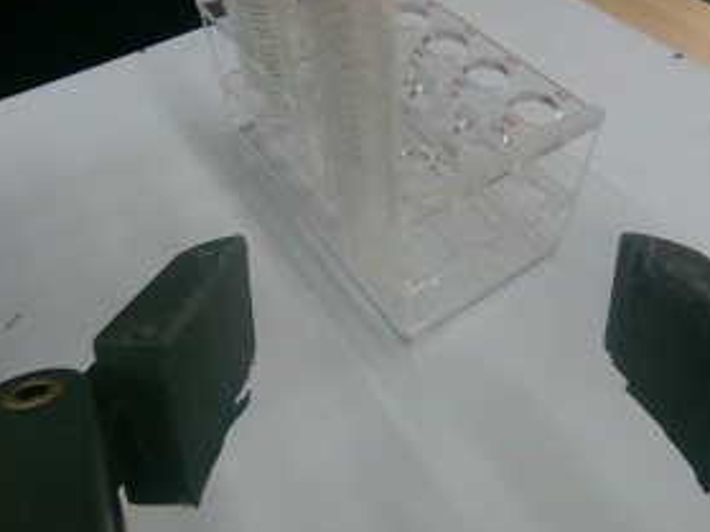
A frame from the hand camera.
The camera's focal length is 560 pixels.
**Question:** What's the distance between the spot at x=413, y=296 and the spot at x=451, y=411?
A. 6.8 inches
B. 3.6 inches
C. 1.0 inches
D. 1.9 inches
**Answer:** D

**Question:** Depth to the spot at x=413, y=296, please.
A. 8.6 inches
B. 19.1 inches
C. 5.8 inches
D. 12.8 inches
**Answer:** A

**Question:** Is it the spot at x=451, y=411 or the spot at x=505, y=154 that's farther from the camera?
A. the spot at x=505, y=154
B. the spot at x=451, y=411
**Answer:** B

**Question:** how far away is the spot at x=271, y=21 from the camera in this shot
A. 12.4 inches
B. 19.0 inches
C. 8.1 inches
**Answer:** C

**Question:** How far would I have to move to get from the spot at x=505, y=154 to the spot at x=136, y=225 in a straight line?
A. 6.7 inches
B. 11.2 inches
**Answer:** A

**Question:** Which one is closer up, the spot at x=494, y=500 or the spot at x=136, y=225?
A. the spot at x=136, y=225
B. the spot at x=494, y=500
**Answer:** B

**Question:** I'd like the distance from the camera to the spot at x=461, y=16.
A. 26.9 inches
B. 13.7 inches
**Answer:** B

